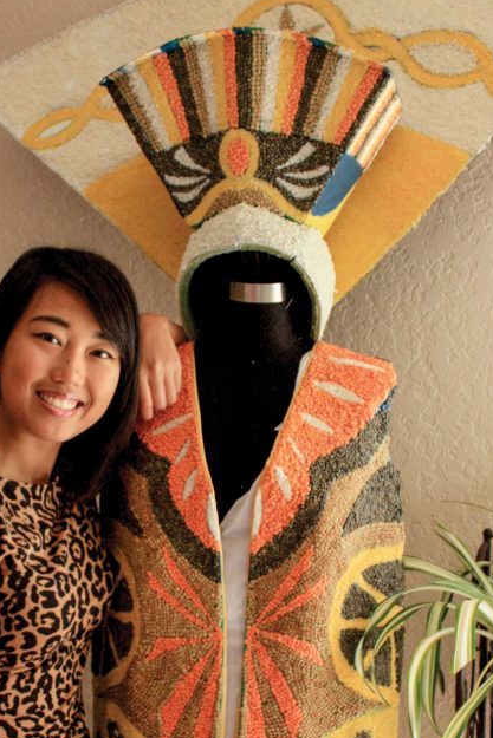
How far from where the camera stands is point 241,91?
1.50 m

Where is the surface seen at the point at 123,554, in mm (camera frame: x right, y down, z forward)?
(-136, 205, 1424)

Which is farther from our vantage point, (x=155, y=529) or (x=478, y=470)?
(x=478, y=470)

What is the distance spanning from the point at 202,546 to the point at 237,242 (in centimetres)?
32

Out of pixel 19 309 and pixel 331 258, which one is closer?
pixel 19 309

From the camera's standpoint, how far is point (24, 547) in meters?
1.29

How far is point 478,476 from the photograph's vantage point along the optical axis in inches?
70.3

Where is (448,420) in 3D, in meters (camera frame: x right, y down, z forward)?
(0.28, 0.07, 1.80)

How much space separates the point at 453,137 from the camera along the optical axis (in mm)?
1711

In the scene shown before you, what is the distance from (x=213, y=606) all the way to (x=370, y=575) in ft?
0.58

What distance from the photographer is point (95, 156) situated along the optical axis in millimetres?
1798

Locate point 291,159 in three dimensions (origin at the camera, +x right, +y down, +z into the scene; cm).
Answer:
(5, -23, 149)

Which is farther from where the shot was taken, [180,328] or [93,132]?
[93,132]

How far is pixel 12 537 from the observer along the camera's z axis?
1275mm

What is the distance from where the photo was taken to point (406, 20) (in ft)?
5.77

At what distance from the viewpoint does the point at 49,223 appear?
6.31ft

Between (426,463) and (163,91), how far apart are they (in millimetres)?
626

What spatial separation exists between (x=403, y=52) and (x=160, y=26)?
0.34 meters

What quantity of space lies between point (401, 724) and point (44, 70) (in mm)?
1042

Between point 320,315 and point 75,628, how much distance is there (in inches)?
17.1

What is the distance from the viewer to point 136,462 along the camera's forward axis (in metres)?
1.44
